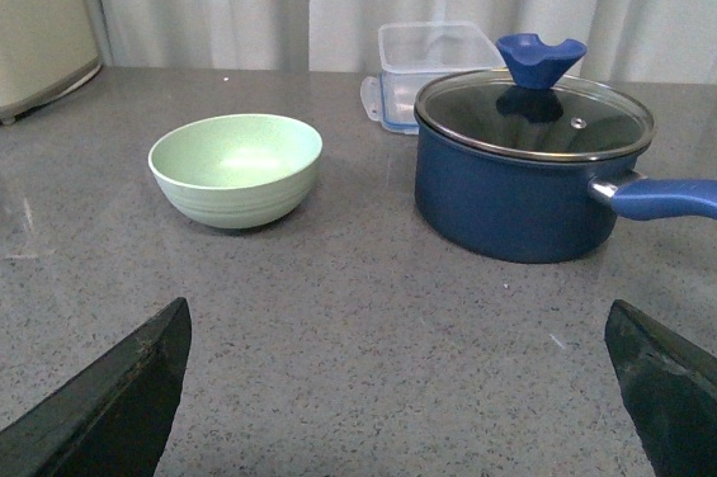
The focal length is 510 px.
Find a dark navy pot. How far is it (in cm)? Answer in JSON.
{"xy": [527, 163], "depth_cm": 31.1}
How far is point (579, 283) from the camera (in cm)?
34.2
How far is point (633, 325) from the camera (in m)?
0.092
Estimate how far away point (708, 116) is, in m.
0.609
